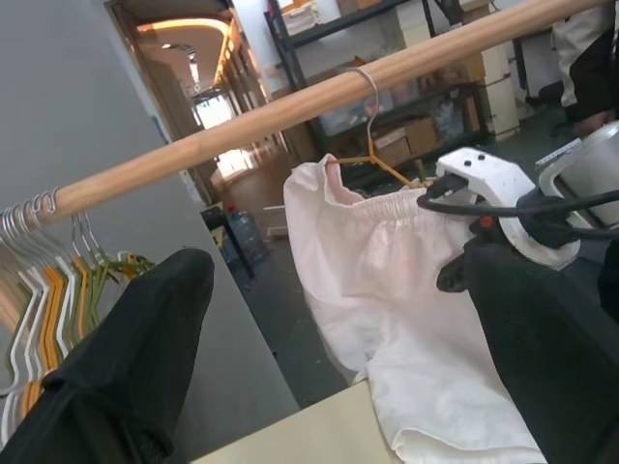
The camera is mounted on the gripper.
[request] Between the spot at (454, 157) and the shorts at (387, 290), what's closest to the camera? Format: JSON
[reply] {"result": "spot at (454, 157)"}
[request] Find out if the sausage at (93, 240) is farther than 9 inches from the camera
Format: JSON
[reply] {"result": null}
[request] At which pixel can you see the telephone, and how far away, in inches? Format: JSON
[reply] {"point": null, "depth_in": null}
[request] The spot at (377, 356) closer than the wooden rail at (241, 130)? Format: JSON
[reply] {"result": false}
